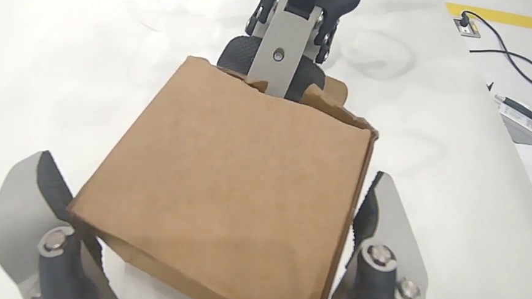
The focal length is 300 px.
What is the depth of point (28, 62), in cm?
23.0
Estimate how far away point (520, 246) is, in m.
0.175
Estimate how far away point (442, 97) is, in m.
0.237
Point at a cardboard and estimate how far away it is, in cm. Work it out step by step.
Pixel: (230, 192)
Opposite edges: (131, 126), (345, 240)
Span in pixels = √((345 - 131)² + (240 - 126)²) = 242 px
Real span ≈ 8.1 cm
Depth = focal length · real span / span in pixels = 300 · 8.1 / 242 = 10.0 cm
